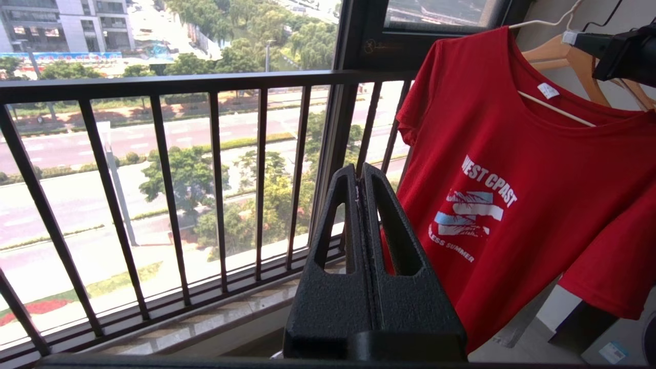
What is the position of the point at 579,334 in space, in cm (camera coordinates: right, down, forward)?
(109.3, 63.6, 151.6)

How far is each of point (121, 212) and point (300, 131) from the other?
0.532 m

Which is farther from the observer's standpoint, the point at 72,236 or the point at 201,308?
the point at 201,308

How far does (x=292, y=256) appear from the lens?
1341mm

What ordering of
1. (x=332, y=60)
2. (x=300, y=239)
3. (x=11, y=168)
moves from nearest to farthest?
1. (x=11, y=168)
2. (x=332, y=60)
3. (x=300, y=239)

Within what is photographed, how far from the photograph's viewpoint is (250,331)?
1242mm

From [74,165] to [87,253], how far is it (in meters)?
0.266

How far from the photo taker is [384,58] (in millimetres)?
960

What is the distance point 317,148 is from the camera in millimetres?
1106

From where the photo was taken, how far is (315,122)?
1.042 meters

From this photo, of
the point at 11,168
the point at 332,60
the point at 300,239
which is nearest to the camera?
the point at 11,168

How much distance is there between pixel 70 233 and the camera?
792 mm

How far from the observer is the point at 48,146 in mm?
669

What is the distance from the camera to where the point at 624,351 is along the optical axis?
1337mm

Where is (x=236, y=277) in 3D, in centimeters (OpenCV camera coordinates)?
(-36.1, 31.2, 122.7)

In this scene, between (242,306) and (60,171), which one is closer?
(60,171)

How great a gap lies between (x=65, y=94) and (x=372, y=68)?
0.726 metres

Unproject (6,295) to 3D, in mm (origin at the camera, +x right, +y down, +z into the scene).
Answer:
(-793, 248, 798)

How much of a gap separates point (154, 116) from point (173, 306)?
66.0 centimetres

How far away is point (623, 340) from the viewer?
1.328 metres

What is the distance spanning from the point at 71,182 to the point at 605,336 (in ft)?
6.256

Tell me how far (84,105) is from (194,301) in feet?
2.367
